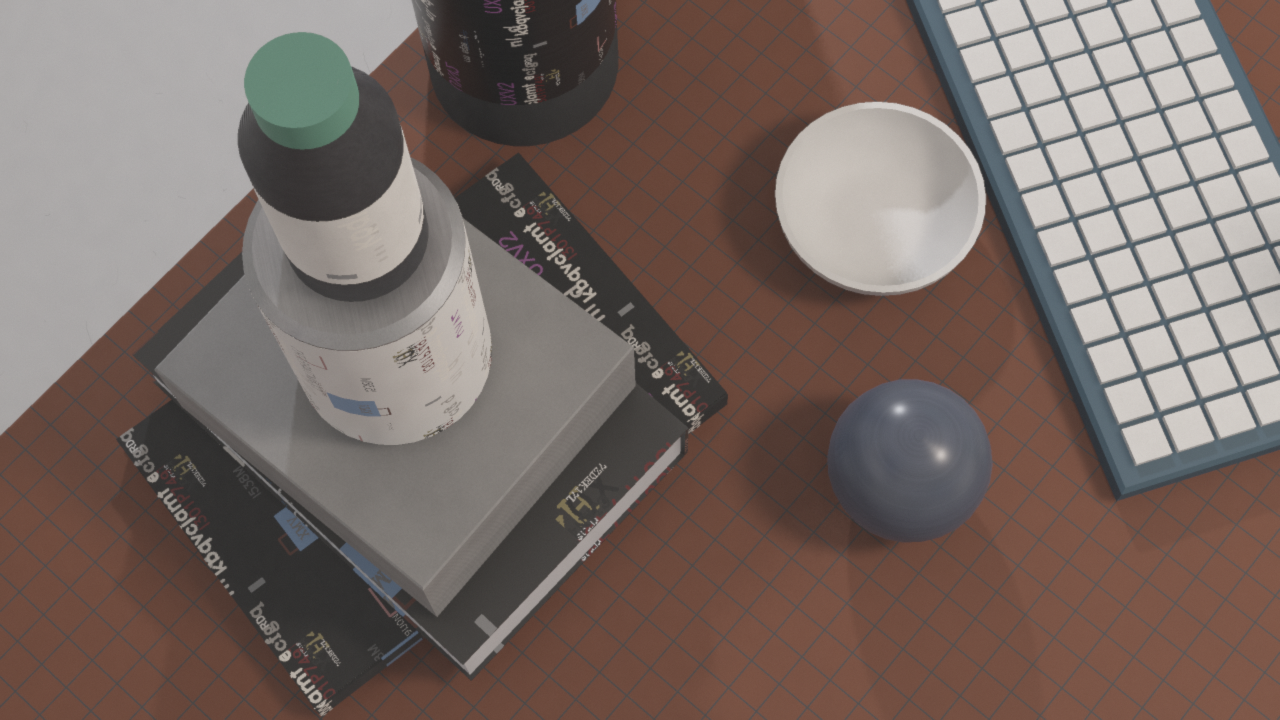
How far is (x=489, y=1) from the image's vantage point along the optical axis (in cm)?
73.8

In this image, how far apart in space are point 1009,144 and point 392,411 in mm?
324

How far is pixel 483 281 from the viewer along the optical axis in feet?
2.398

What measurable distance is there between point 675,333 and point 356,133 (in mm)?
297

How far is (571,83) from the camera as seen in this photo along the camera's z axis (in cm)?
81.6

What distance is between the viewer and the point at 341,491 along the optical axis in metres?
0.702

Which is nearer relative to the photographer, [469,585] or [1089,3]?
[469,585]

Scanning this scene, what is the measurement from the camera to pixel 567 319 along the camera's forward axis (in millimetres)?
725

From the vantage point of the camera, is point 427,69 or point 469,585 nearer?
point 469,585

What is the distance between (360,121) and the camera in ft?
1.748

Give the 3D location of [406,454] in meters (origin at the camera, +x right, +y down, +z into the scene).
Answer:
(-0.088, 0.036, 0.707)

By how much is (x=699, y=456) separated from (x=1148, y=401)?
7.53 inches

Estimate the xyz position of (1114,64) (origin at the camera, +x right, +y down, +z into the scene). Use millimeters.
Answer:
(215, -134, 848)

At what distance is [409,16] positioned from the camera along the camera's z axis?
157.0 cm

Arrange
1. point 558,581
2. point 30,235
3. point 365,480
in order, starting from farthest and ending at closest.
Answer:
point 30,235 → point 558,581 → point 365,480

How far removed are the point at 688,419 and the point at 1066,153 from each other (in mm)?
209

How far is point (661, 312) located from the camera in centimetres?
82.7
